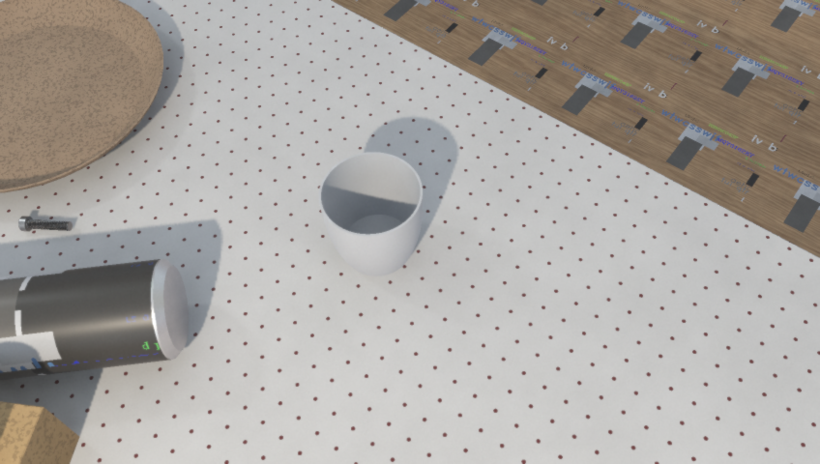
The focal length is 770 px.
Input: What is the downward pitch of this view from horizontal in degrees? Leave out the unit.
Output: 57
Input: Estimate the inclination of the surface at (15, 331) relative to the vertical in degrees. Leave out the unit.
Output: 56
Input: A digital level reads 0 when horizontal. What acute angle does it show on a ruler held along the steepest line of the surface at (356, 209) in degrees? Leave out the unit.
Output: 76
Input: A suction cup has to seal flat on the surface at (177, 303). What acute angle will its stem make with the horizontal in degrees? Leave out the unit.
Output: 0
